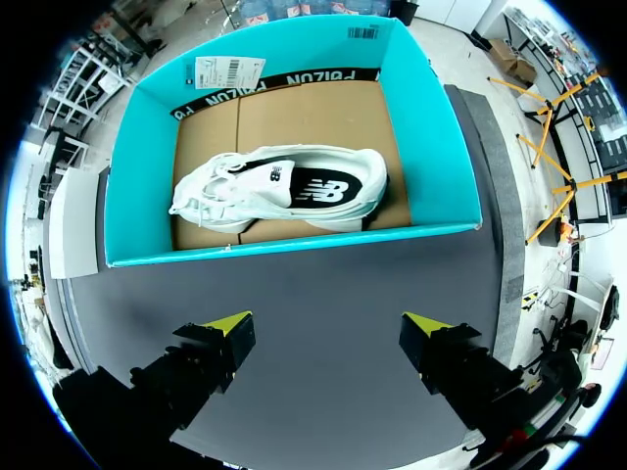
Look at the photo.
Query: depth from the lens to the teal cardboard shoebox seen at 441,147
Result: 167mm
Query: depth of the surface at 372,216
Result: 284mm
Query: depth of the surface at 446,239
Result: 286mm
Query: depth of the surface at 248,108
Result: 286mm
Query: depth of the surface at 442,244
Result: 286mm
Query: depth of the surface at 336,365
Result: 289mm
